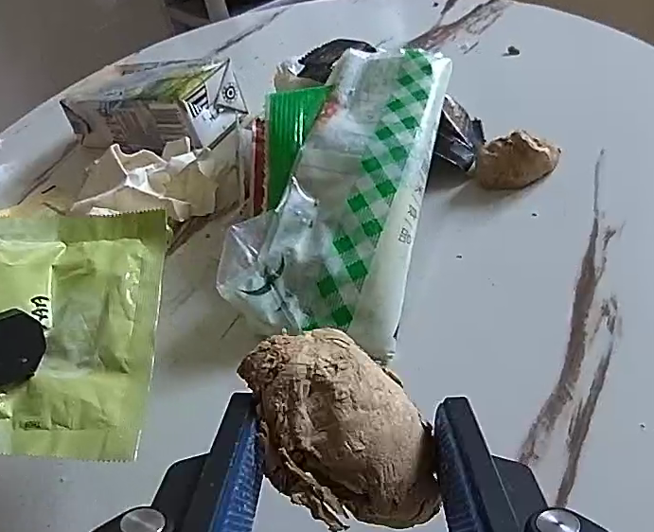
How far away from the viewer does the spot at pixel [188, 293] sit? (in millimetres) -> I'd say 231 millimetres.
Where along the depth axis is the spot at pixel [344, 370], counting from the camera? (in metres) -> Somewhere near 0.117 metres.
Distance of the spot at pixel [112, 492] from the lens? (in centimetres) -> 17.0 centimetres, roughly.
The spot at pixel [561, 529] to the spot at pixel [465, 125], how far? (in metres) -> It comes to 0.211 metres.
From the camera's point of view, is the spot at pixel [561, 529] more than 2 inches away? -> yes
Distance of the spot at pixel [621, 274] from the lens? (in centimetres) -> 18.9 centimetres from the camera.
